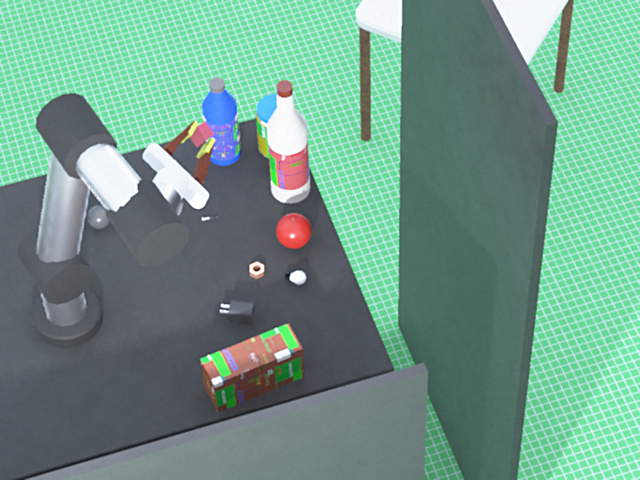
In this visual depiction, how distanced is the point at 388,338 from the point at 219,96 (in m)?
1.16

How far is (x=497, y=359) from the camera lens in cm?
373.1

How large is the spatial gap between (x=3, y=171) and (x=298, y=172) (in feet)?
5.01

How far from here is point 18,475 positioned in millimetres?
3336

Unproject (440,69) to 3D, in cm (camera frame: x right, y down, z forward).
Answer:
(22.6, -31.9, 355.0)

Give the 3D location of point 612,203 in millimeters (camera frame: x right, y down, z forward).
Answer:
(742, -93, 4807)

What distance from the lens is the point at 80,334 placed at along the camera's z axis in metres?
3.47

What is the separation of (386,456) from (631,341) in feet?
4.34

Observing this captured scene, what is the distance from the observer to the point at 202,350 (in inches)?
137.09

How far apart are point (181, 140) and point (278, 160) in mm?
340

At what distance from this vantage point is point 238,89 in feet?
16.63

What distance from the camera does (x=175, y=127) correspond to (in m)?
5.00

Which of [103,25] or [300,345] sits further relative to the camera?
[103,25]

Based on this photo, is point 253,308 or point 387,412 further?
point 253,308

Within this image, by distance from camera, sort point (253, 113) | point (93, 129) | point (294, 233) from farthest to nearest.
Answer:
point (253, 113), point (294, 233), point (93, 129)

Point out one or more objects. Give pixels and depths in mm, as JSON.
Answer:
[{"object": "plug", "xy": [240, 312], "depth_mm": 3486}, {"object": "bottle", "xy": [288, 148], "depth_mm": 3546}]

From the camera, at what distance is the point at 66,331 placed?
3.47 m

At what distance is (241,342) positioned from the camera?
11.079 feet
